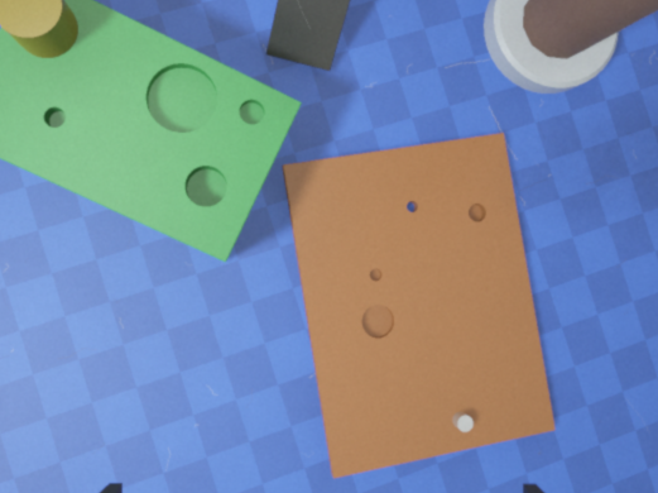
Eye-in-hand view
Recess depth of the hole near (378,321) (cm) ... 0.6
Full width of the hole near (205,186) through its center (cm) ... 2.3
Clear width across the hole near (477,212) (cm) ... 1.2
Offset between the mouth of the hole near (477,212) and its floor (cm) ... 0.8
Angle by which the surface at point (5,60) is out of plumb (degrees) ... 90
